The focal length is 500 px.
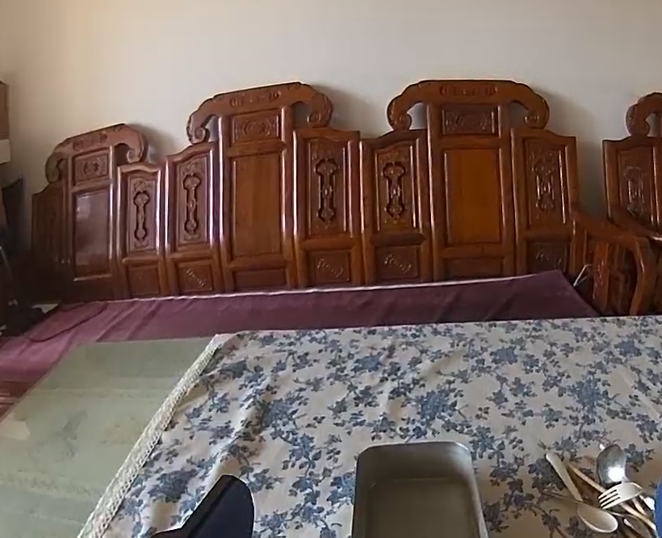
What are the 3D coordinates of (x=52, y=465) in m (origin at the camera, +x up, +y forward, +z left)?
(-0.267, 0.626, 0.442)

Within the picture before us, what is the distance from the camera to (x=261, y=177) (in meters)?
1.654

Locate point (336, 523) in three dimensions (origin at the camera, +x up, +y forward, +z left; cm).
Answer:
(-26.3, 47.5, 0.5)

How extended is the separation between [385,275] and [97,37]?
4.954 feet

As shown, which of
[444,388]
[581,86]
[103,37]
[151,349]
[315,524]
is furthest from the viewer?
[103,37]

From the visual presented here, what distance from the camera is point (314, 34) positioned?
1.575 m

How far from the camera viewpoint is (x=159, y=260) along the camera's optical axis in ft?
5.692

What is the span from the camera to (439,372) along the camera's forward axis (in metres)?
0.762

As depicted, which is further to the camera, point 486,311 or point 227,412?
point 486,311

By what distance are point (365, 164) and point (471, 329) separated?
32.87 inches

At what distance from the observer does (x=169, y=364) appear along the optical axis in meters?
0.908

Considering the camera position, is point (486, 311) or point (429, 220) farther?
point (429, 220)

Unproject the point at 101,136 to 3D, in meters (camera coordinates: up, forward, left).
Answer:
(0.525, 1.750, 0.915)

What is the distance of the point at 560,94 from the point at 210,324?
132.2 cm

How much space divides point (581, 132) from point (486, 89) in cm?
36.0

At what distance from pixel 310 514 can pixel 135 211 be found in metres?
1.528

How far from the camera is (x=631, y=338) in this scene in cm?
78.6

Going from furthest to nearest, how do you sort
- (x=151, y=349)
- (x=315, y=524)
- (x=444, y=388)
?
(x=151, y=349) > (x=444, y=388) > (x=315, y=524)

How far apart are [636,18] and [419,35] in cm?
76.7

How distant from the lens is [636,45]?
1.367m

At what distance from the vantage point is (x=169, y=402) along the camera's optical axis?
761 mm

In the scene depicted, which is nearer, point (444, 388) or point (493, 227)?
point (444, 388)

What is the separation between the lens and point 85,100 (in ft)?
5.796
